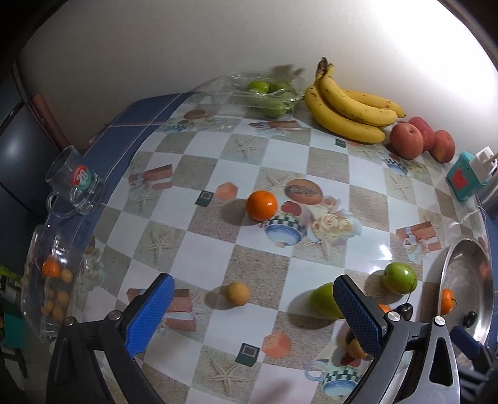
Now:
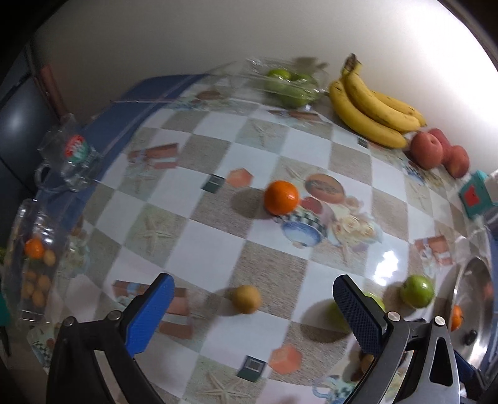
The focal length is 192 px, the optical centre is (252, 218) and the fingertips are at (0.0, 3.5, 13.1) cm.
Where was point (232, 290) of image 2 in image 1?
[225, 287]
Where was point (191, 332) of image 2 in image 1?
[195, 325]
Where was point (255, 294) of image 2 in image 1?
[244, 289]
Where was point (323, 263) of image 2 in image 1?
[304, 258]
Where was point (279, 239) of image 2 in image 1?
[264, 241]
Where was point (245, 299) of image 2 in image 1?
[236, 294]
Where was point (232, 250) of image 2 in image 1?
[224, 254]
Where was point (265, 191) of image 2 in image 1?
[247, 202]
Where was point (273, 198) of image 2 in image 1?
[253, 207]
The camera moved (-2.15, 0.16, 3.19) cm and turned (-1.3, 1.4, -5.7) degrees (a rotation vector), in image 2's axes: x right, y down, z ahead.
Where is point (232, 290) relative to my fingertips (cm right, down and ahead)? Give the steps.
In image 1: (225, 287)
Lens distortion: small
With the camera's turn undone = (225, 287) rotated by (1.3, -1.4, 5.7) degrees = (214, 279)
Parallax in x = 214 − 232 = -18 px
Pixels from centre = 214 − 252 = -38 px
Depth = (focal length × move right − pixels from centre × move ahead) / parallax = (192 × (-2.15) − (-38) × 3.19) / (-18) = (-412.8 − (-121.22)) / (-18) = -291.58 / (-18) = 16.2 cm
Right of the camera ≈ -1.8 cm
Down from the camera ≈ 6.4 cm
From the fingertips = (right, down, depth) − fingertips = (-1.8, 6.4, 16.2) − (0.0, 3.5, 13.1) = (-1.8, 2.9, 3.1) cm
Between the fingers? no
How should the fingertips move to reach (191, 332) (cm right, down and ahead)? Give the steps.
In image 1: (195, 325)
Lens distortion: significant, but it mostly cancels in the depth
With the camera's turn undone = (195, 325) rotated by (1.3, -1.4, 5.7) degrees = (180, 314)
Parallax in y = 314 − 332 = -18 px
Pixels from centre = 314 − 218 = 96 px
Depth = (focal length × move down − pixels from centre × move ahead) / parallax = (192 × 0.16 − 96 × 3.19) / (-18) = (30.72 − 306.24) / (-18) = -275.52 / (-18) = 15.3 cm
Right of the camera ≈ -5.8 cm
Down from the camera ≈ 10.8 cm
From the fingertips = (right, down, depth) − fingertips = (-5.8, 10.8, 15.3) − (0.0, 3.5, 13.1) = (-5.8, 7.3, 2.2) cm
Between the fingers? no
